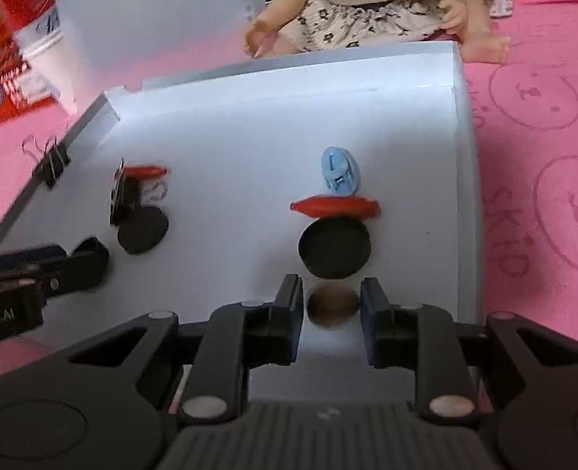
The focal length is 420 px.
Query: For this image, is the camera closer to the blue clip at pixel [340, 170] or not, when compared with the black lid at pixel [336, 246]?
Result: no
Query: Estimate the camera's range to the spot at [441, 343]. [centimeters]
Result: 7.8 cm
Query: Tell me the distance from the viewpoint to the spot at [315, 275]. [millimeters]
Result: 194 mm
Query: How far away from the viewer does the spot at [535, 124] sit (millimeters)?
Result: 215 mm
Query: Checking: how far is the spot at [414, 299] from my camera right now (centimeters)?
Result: 17.2 cm
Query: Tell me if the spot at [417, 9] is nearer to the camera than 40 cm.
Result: yes
